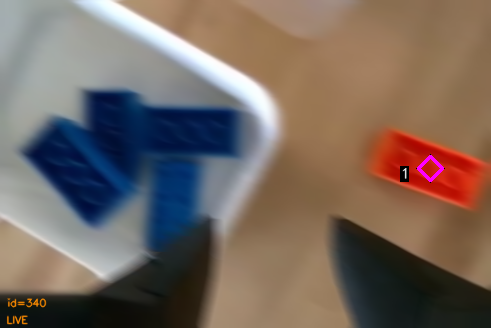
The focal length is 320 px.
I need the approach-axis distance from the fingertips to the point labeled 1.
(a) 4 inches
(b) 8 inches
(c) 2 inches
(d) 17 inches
a
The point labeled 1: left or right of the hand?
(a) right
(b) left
a
